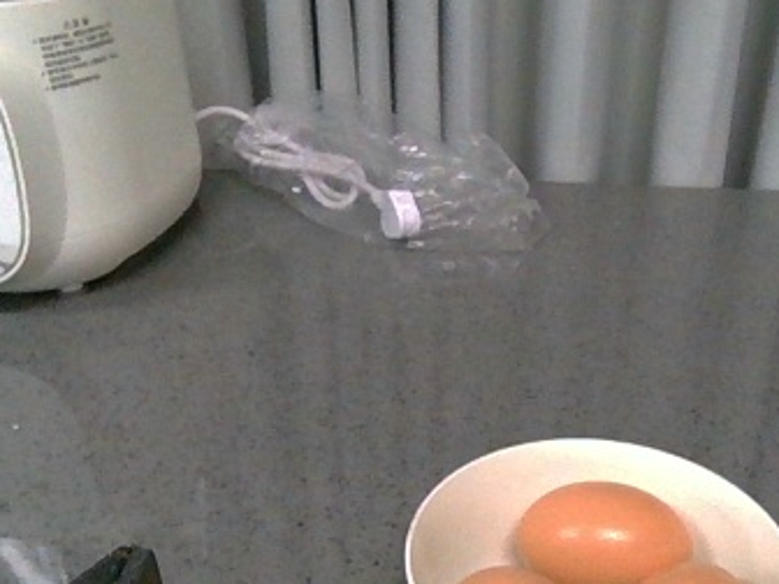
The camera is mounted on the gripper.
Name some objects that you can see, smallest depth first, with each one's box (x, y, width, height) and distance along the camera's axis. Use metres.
1. clear plastic bag: [199, 95, 346, 158]; 0.650 m
2. white power cable: [197, 107, 188, 104]; 0.655 m

